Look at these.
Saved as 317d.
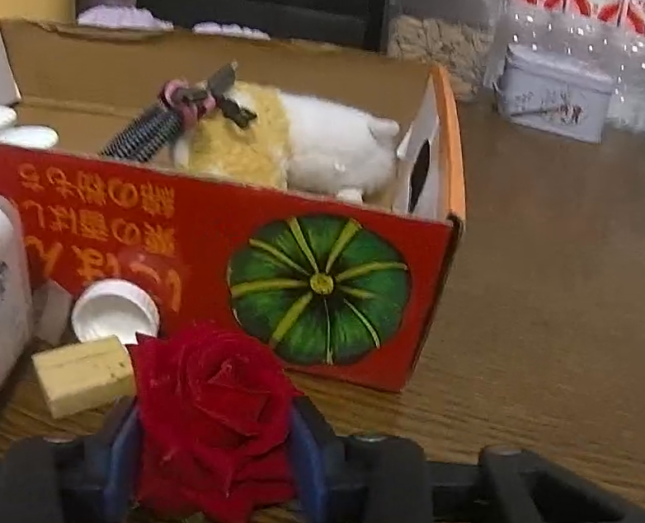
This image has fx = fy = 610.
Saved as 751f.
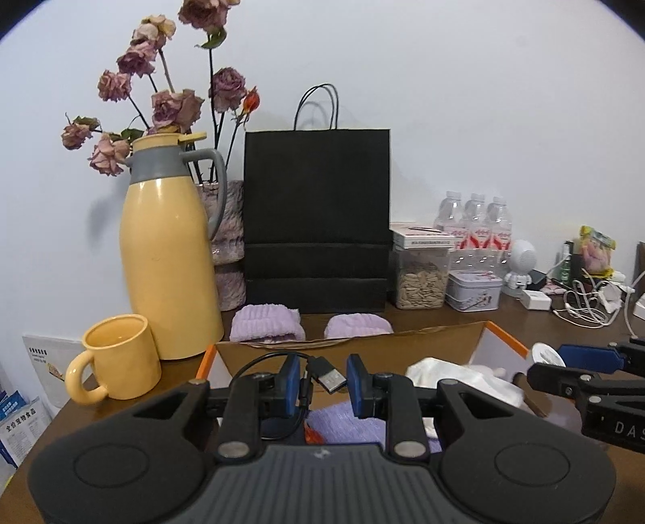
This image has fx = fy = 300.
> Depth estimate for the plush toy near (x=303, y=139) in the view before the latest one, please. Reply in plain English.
It's about 31.5 centimeters away.
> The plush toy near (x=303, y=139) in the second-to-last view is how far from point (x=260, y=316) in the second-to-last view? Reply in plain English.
It's about 13.4 centimeters.
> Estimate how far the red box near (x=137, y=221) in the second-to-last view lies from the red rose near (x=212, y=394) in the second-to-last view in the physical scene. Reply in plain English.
About 9.4 centimeters, straight-line.
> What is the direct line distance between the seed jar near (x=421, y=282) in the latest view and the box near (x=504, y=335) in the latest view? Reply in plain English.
Approximately 24.1 centimeters.
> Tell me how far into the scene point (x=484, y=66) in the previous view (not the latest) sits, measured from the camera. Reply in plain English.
Roughly 56.4 centimeters.
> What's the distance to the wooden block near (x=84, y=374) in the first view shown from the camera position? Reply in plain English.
Around 18.6 centimeters.
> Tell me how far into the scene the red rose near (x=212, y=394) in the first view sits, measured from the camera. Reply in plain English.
I'd estimate 12.0 centimeters.
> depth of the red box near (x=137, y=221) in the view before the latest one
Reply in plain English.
Roughly 19.6 centimeters.
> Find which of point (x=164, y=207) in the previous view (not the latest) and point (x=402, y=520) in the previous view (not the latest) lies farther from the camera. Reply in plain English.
The more distant is point (x=164, y=207) in the previous view (not the latest).
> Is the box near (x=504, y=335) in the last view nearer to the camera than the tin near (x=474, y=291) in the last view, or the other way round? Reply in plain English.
Pretty sure it's the box.
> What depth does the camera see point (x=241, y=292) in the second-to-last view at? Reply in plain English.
Maybe 20.4 centimeters.
